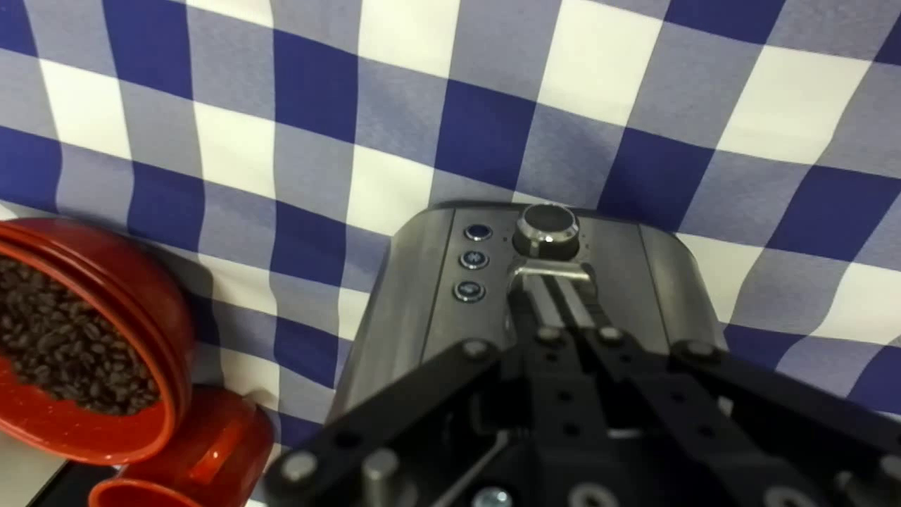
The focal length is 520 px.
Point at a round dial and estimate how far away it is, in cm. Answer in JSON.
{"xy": [547, 232], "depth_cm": 19.8}
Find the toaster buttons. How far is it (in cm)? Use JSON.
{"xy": [473, 260], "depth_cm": 20.4}
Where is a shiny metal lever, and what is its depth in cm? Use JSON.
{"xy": [552, 268], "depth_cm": 18.1}
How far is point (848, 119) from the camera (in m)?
0.210
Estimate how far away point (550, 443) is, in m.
0.084
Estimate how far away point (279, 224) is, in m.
0.284
